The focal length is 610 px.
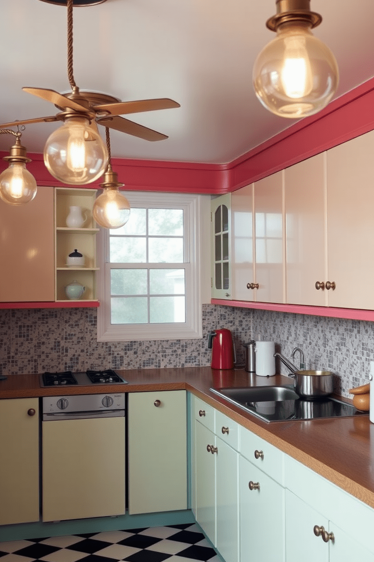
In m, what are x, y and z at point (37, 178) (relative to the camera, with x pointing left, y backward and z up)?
(1.00, -4.11, 0.69)

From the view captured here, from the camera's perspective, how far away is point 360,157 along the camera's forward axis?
8.46 feet

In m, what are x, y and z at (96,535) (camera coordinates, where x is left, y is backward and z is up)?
(0.57, -3.90, -1.60)

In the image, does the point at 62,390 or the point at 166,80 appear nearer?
the point at 166,80

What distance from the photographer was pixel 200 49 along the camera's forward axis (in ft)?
7.57

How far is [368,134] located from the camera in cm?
251

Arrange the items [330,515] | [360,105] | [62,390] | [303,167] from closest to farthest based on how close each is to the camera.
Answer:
[330,515]
[360,105]
[303,167]
[62,390]

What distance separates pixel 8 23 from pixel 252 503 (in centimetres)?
223

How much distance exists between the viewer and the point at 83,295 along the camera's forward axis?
4.40 m

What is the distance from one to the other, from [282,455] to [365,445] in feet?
1.13

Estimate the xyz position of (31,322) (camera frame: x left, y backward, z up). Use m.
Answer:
(1.10, -4.33, -0.29)

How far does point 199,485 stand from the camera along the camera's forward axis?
3.79 m

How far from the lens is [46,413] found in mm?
3809

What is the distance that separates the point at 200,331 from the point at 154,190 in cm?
114

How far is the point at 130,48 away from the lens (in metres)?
2.30

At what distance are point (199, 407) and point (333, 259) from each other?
141 centimetres

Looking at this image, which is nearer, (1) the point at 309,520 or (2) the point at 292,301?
(1) the point at 309,520

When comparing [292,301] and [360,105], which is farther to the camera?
[292,301]

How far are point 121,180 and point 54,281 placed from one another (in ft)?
2.84

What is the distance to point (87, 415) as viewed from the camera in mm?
3876

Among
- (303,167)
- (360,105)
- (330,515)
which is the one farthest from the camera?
(303,167)

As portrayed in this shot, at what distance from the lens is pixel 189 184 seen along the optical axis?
4.48 meters

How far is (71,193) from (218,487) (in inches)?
87.8
